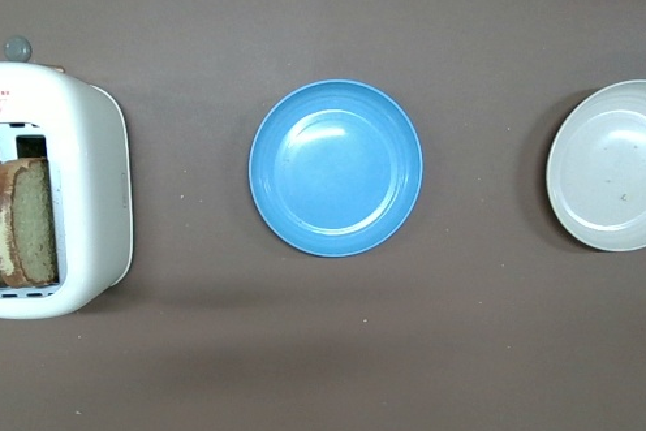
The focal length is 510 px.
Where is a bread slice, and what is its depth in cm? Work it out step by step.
Position in the image: (20, 205)
Edge pixels: (15, 160), (27, 285)
Apparent size = sqrt((27 - 15)**2 + (285 - 160)**2) = 126 px
Actual size ~ 9.9 cm
Distance from the camera = focal length * actual size / apparent size = 510 * 9.9 / 126 = 40.1 cm
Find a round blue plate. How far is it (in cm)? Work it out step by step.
Position in the image: (335, 154)
Edge pixels: (336, 81), (336, 255)
Apparent size = 255 - 81 = 174 px
Actual size ~ 19.7 cm
Distance from the camera = focal length * actual size / apparent size = 510 * 19.7 / 174 = 57.7 cm
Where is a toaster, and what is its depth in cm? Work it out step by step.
Position in the image: (5, 111)
Edge pixels: (26, 63), (26, 318)
Apparent size = 318 - 63 = 255 px
Actual size ~ 21.9 cm
Distance from the camera = focal length * actual size / apparent size = 510 * 21.9 / 255 = 43.8 cm
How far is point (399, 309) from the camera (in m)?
0.632
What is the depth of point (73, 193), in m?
0.433
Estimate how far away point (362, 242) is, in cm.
59.5
